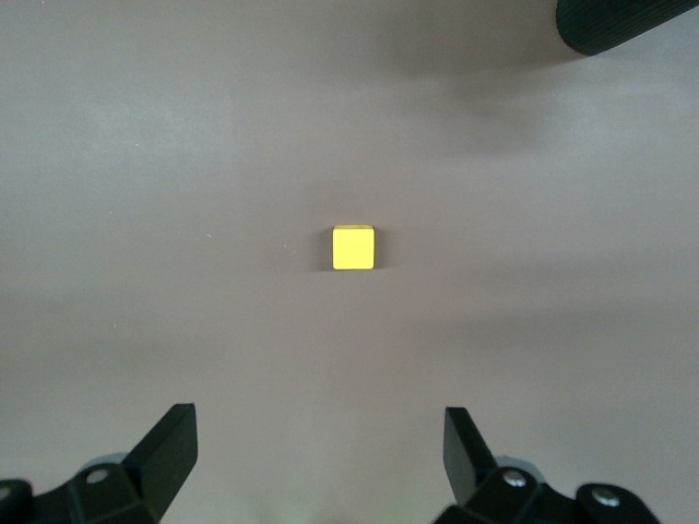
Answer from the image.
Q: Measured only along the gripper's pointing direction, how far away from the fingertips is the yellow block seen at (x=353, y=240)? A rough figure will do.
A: 36 cm
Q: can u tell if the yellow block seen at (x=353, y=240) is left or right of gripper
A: Right
